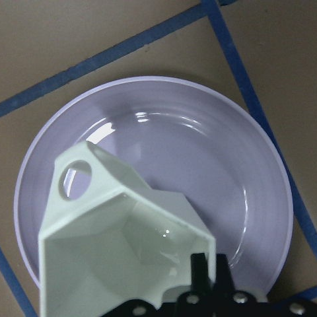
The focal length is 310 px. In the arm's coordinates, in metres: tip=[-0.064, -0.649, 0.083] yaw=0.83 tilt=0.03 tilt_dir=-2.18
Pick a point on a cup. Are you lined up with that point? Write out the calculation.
Cup: at (120, 224)
Where the gripper would land: (207, 222)
Error right in the image ≈ -0.063 m
Error up in the image ≈ 0.005 m
Image right, in the arm's axes = (cos(yaw), sin(yaw)) = (cos(0.83), sin(0.83)) = (0.675, 0.738)
Image up, in the arm's axes = (-sin(yaw), cos(yaw)) = (-0.738, 0.675)
Move = error right × image right + error up × image up = -0.063 × (0.675, 0.738) + 0.005 × (-0.738, 0.675) = (-0.046, -0.043) m
Goal = tip + move = (-0.064, -0.649) + (-0.046, -0.043) = (-0.110, -0.692) m
Length of the move = √((-0.046)² + (-0.043)²) = 0.063 m
Lined up (within 0.02 m)? 0.063 ≥ 0.02, so no
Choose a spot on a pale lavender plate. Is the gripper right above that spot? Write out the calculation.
Pale lavender plate: at (239, 165)
Where the gripper would land: (207, 222)
Error right in the image ≈ 0.024 m
Error up in the image ≈ 0.045 m
Image right, in the arm's axes = (cos(yaw), sin(yaw)) = (cos(0.83), sin(0.83)) = (0.675, 0.738)
Image up, in the arm's axes = (-sin(yaw), cos(yaw)) = (-0.738, 0.675)
Move = error right × image right + error up × image up = 0.024 × (0.675, 0.738) + 0.045 × (-0.738, 0.675) = (-0.017, 0.048) m
Goal = tip + move = (-0.064, -0.649) + (-0.017, 0.048) = (-0.081, -0.601) m
Length of the move = √((-0.017)² + 0.048²) = 0.051 m
Lined up (within 0.02 m)? 0.051 ≥ 0.02, so no
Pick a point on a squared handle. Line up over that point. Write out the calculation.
Squared handle: at (74, 179)
Where the gripper would land: (207, 222)
Error right in the image ≈ -0.099 m
Error up in the image ≈ 0.037 m
Image right, in the arm's axes = (cos(yaw), sin(yaw)) = (cos(0.83), sin(0.83)) = (0.675, 0.738)
Image up, in the arm's axes = (-sin(yaw), cos(yaw)) = (-0.738, 0.675)
Move = error right × image right + error up × image up = -0.099 × (0.675, 0.738) + 0.037 × (-0.738, 0.675) = (-0.094, -0.048) m
Goal = tip + move = (-0.064, -0.649) + (-0.094, -0.048) = (-0.158, -0.697) m
Length of the move = √((-0.094)² + (-0.048)²) = 0.106 m
Lined up to begin with (within 0.02 m)? 0.106 ≥ 0.02, so no
